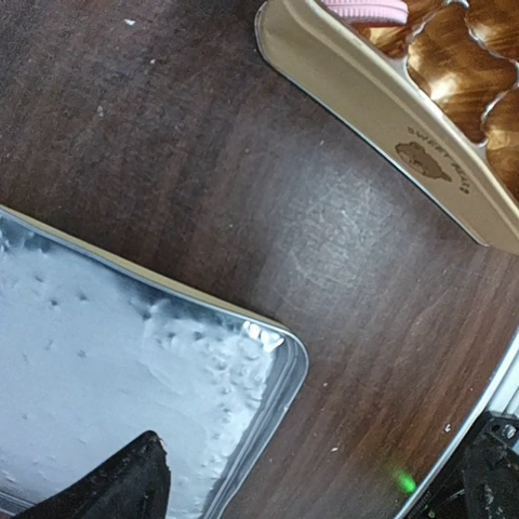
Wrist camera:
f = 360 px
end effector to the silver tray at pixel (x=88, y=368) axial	47 millimeters
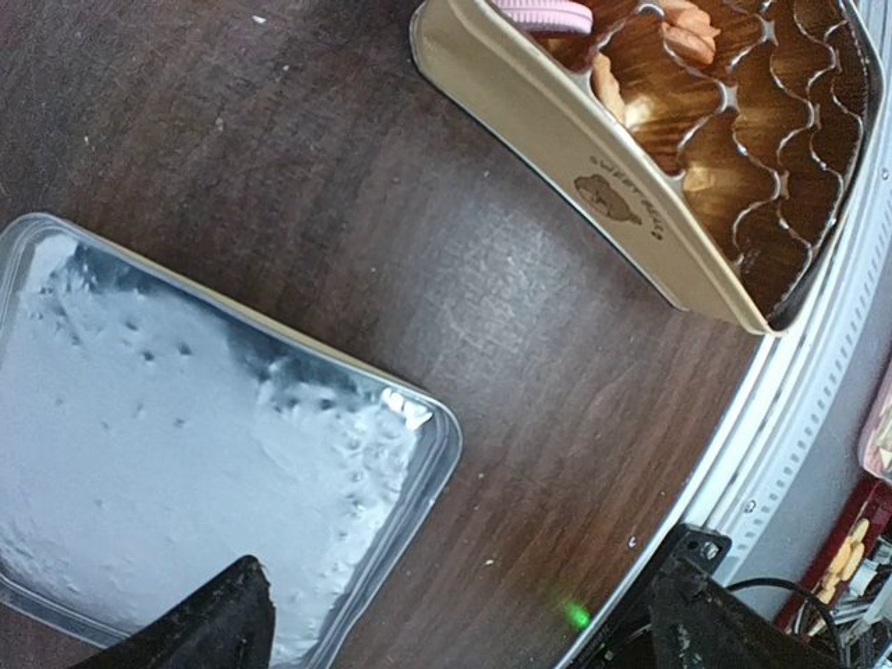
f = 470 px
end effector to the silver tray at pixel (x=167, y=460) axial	55 millimeters
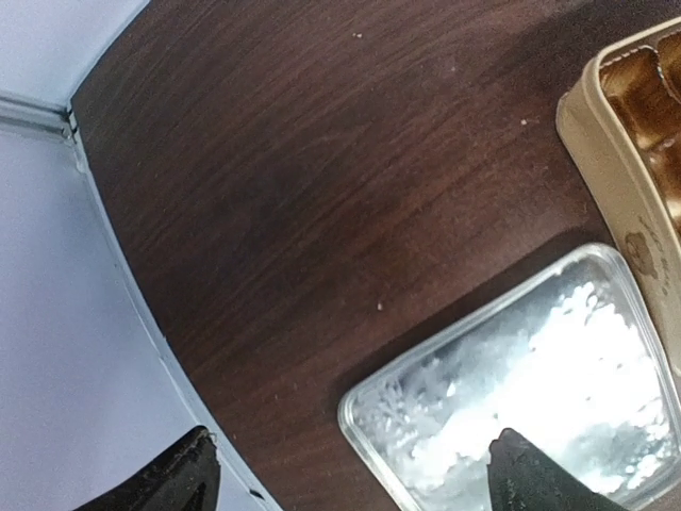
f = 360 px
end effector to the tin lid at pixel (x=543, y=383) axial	70 millimeters
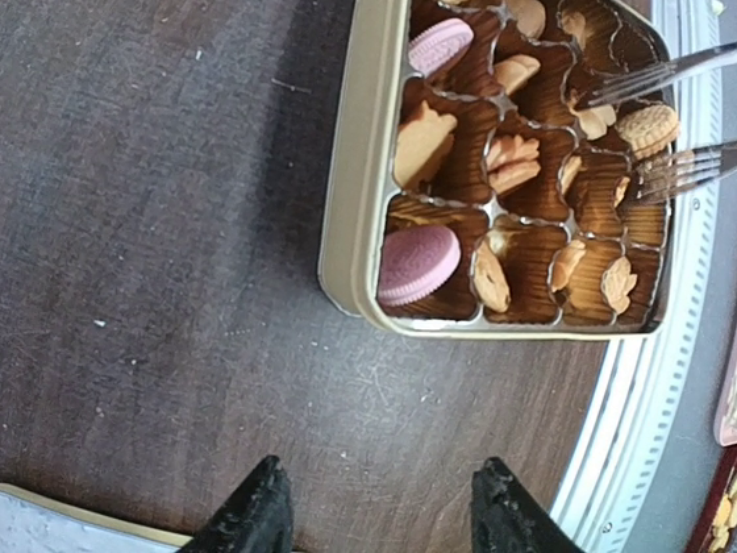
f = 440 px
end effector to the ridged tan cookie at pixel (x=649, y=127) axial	148 millimeters
